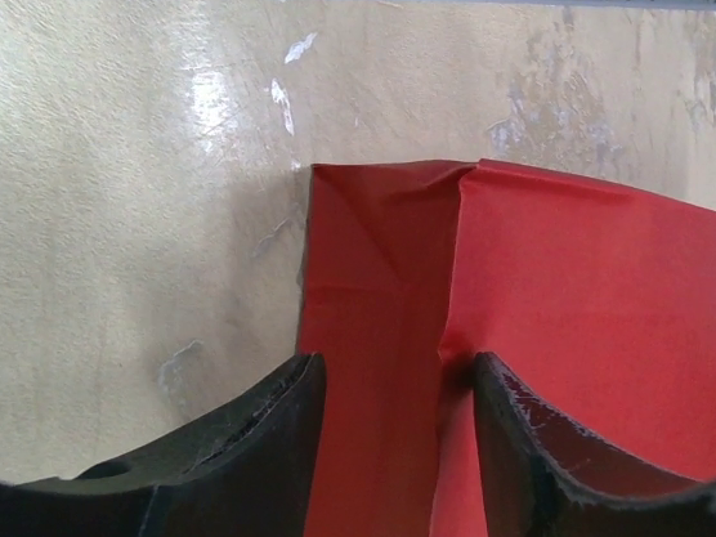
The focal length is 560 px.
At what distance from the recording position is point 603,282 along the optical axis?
170mm

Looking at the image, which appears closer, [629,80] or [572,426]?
[572,426]

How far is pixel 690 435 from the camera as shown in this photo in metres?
0.208

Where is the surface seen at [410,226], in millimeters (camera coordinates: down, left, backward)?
(-12, -15, -154)

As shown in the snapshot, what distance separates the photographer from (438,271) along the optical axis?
0.473 ft

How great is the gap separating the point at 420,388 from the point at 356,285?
0.042 meters

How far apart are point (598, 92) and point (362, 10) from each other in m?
0.146

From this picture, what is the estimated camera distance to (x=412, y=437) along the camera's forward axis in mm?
144

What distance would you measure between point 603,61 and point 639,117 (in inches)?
1.82

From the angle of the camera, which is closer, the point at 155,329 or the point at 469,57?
the point at 155,329

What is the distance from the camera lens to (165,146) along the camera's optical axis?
0.169 metres

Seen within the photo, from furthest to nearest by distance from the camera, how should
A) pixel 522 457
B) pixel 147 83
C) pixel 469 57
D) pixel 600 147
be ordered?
pixel 600 147
pixel 469 57
pixel 147 83
pixel 522 457

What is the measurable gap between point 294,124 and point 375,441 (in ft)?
0.345

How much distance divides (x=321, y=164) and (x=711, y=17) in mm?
305

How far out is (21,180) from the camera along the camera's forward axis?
0.497 ft

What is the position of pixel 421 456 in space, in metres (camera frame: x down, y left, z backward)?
(0.048, -0.016, -0.140)

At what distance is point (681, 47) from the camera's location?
315 millimetres

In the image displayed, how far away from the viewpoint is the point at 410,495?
140 mm

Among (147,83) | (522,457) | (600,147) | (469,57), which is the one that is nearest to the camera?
(522,457)

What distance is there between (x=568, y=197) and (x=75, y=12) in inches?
5.64

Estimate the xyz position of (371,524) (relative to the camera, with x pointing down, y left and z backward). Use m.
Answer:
(0.069, -0.004, -0.150)

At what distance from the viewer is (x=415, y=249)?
0.498 feet

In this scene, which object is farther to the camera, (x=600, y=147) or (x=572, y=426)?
(x=600, y=147)
